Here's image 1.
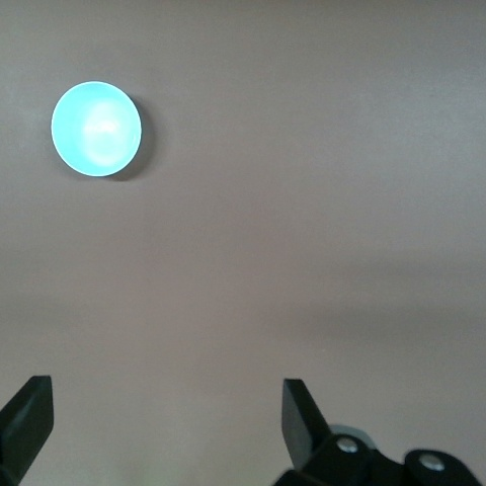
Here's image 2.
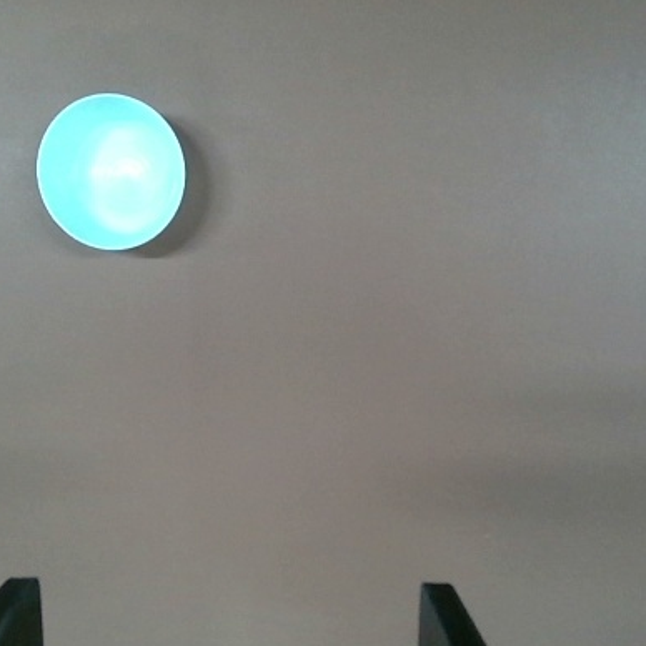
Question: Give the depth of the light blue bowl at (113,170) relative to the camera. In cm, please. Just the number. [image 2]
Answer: 54.7

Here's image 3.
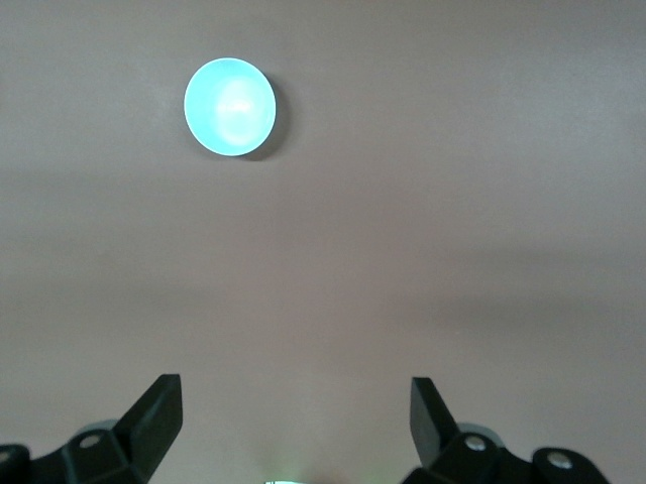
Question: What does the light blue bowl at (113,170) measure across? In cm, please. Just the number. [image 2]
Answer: 12.1

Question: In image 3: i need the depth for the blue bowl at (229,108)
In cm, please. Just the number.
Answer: 53.7

